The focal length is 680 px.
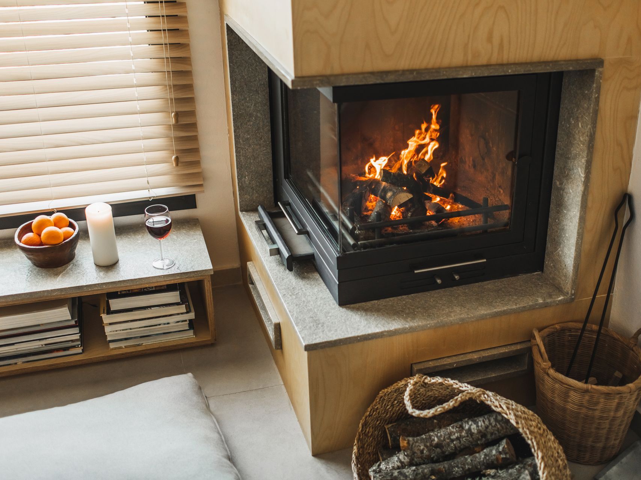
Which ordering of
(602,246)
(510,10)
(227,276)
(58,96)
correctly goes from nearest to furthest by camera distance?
1. (510,10)
2. (602,246)
3. (58,96)
4. (227,276)

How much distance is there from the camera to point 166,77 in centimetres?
255

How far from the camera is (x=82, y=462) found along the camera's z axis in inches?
73.3

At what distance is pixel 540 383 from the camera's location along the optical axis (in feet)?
6.52

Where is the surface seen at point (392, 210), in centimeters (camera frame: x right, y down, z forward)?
(22, -9, 204)

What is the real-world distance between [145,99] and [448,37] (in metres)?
1.31

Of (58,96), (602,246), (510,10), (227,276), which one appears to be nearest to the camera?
(510,10)

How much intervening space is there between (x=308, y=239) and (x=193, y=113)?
0.73 meters

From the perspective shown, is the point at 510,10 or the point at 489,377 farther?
the point at 489,377

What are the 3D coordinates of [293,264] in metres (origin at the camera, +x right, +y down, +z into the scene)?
(-0.09, 0.08, 2.24)

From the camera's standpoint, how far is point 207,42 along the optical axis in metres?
2.57

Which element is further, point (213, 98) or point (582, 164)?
point (213, 98)

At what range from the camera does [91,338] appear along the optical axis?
8.35ft

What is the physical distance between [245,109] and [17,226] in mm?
991

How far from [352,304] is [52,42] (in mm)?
1431

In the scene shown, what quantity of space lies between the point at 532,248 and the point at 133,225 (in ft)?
5.11

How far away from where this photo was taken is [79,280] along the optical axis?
2.35 m

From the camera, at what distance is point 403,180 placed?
2.03 m

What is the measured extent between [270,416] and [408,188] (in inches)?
33.9

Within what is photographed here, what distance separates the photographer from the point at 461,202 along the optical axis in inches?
81.5

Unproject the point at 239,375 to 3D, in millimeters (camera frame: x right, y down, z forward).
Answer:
(-286, 479, 2394)

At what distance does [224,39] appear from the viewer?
98.2 inches

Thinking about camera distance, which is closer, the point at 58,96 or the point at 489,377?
the point at 489,377
